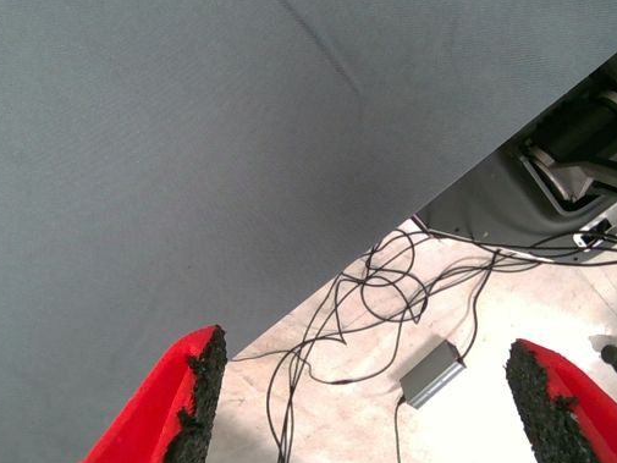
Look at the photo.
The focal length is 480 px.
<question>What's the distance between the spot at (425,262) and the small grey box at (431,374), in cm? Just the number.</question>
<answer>37.3</answer>
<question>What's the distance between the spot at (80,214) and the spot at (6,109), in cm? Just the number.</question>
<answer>5.6</answer>
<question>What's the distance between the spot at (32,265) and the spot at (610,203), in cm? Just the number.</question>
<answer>94.6</answer>
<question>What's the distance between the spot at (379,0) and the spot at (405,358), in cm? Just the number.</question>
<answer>137.8</answer>
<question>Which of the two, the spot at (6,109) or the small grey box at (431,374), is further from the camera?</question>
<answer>small grey box at (431,374)</answer>
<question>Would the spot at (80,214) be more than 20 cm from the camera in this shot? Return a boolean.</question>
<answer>True</answer>
